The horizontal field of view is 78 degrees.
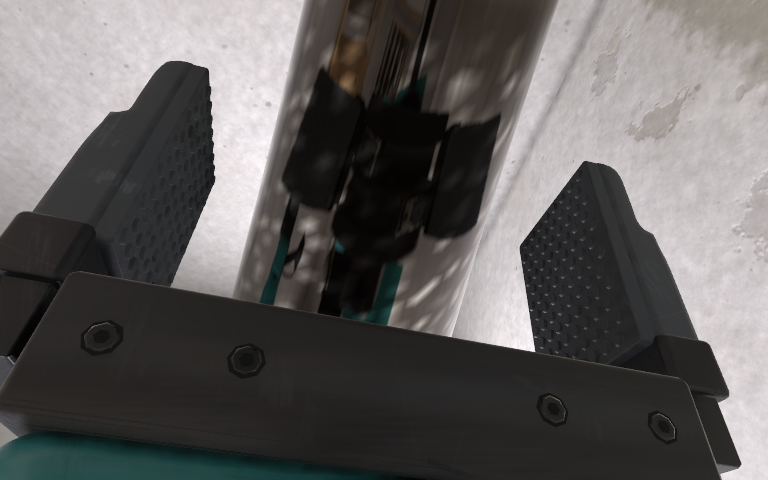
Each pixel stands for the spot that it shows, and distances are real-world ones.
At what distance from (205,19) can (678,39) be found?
157.9 cm

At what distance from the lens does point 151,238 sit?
0.306 ft

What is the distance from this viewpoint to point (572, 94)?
1.835m

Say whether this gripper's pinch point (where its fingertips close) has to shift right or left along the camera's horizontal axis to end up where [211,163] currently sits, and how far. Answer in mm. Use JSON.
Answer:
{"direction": "left", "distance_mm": 48}

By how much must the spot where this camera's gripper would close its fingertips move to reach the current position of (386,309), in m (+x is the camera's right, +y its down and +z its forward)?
(-0.001, 0.039, 0.005)

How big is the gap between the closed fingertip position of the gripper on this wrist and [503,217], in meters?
2.232

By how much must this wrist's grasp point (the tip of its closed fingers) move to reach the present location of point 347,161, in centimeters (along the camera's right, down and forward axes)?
(-1.0, 0.0, -1.9)

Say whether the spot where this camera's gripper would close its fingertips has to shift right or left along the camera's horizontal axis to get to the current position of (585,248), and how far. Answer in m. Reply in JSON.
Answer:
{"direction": "right", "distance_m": 0.047}

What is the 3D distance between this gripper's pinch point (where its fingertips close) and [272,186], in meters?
0.033

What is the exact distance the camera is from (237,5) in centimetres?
174.5

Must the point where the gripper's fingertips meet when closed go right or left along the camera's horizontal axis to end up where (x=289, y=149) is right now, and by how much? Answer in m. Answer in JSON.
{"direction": "left", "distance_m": 0.026}

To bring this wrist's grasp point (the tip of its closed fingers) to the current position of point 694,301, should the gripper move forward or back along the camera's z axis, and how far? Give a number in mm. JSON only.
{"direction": "forward", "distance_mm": 968}

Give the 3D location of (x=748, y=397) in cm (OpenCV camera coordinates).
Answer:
(71.7, 31.0, 93.1)

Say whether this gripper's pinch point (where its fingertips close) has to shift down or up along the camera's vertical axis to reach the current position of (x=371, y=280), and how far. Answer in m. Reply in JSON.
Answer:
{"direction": "down", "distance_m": 0.030}

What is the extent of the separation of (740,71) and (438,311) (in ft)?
4.268

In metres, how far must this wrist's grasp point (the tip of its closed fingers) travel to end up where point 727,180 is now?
1.222

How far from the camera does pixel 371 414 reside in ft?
0.200

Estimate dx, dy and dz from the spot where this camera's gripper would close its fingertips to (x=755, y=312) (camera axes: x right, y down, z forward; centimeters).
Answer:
(74.3, 16.4, 81.8)

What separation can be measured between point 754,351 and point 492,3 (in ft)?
3.725

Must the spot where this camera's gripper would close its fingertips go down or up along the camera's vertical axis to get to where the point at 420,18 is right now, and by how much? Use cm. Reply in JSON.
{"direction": "up", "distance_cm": 2.4}
